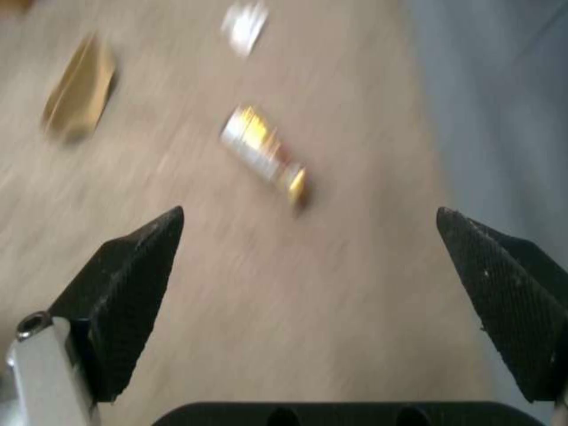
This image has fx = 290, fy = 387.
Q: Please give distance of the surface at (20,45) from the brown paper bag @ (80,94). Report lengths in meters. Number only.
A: 0.261
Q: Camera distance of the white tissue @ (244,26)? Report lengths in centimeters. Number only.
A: 61.5
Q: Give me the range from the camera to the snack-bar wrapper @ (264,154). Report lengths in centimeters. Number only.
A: 49.5
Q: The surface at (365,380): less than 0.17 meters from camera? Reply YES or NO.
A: NO
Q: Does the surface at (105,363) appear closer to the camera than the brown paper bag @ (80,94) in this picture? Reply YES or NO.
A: YES
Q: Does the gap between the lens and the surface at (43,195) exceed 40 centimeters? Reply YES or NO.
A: YES
